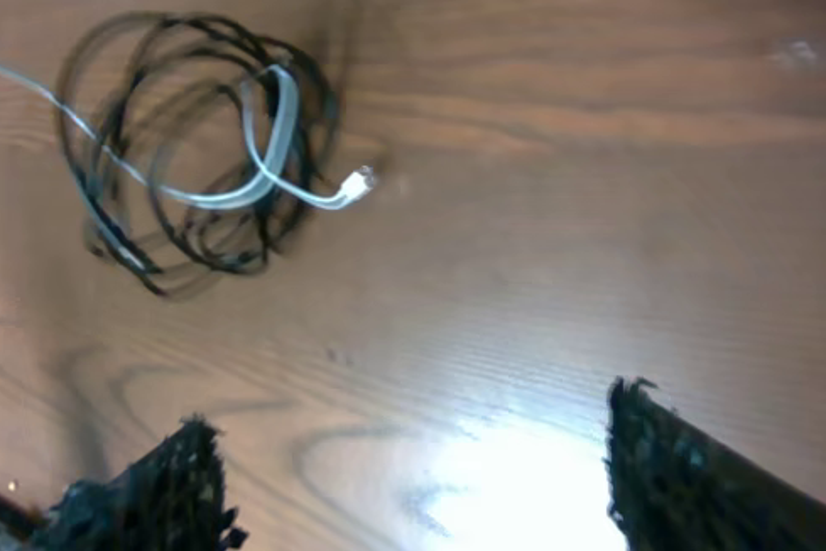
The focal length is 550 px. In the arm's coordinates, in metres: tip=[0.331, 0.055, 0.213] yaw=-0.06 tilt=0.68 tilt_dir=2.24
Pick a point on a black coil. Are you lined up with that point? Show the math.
Black coil: at (225, 242)
Going straight down, the gripper lands at: (598, 346)
Offset right in the image ≈ -0.274 m
Offset up in the image ≈ 0.067 m
Image right, in the arm's axes = (cos(yaw), sin(yaw)) = (cos(-0.06), sin(-0.06)) = (0.998, -0.060)
Image up, in the arm's axes = (-sin(yaw), cos(yaw)) = (0.060, 0.998)
Move = offset right × image right + offset up × image up = -0.274 × (0.998, -0.060) + 0.067 × (0.060, 0.998) = (-0.269, 0.083) m
Target = tip + move = (0.331, 0.055) + (-0.269, 0.083) = (0.062, 0.138) m
Distance to move = √((-0.269)² + 0.083²) = 0.282 m
Lined up (within 0.02 m)? 0.282 ≥ 0.02, so no
